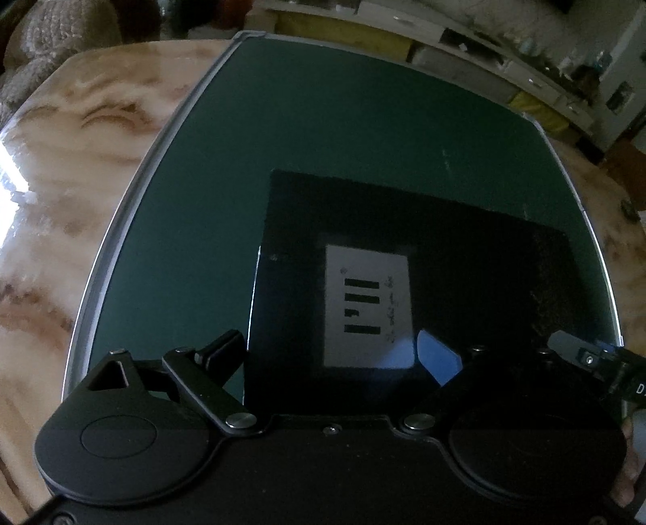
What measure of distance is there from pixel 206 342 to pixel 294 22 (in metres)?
1.65

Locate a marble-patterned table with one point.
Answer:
(61, 182)

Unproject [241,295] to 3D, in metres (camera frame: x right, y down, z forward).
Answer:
(-0.056, 0.022, 0.185)

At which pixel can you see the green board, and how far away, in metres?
(323, 121), 0.279 metres

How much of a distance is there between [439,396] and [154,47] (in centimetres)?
55.8

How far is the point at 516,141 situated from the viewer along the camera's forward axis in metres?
0.37

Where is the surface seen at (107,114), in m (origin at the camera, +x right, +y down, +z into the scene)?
(-0.260, -0.171, 0.251)

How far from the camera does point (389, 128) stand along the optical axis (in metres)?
0.30

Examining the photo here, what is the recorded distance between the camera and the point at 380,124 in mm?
297

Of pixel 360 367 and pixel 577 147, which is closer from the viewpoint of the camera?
pixel 360 367

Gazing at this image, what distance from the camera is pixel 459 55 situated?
1264mm

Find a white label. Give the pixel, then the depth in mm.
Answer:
(370, 305), 147 mm

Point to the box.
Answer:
[464,263]

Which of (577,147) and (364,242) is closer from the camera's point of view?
(364,242)

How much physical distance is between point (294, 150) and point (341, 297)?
15.9cm

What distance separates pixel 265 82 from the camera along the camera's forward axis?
296 mm

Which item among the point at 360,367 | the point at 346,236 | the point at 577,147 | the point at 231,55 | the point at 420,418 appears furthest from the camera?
the point at 577,147

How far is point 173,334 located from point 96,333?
0.190ft

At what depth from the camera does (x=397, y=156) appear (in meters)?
0.28

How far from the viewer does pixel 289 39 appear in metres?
0.36

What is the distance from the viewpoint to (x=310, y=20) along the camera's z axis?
3.907ft
